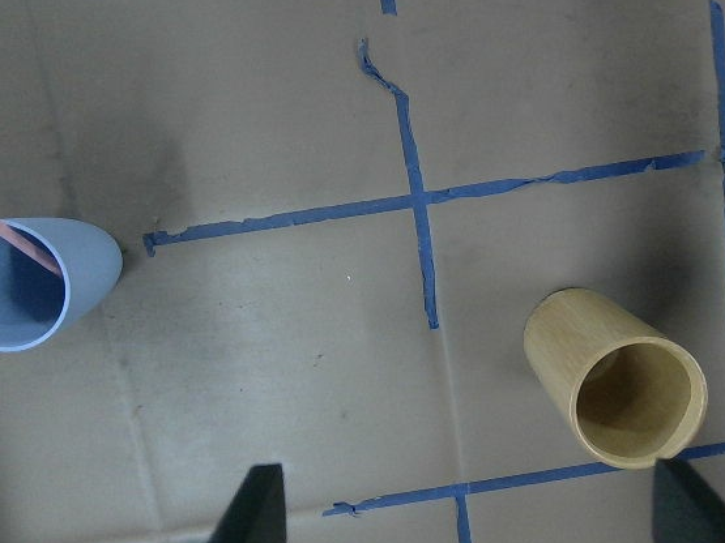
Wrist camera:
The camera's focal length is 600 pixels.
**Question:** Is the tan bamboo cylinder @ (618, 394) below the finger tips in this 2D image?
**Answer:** no

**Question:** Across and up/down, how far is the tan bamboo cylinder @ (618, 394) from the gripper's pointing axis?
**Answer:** right by 5.1 in / down by 2.6 in

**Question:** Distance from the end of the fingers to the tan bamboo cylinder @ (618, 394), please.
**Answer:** 12.1 in

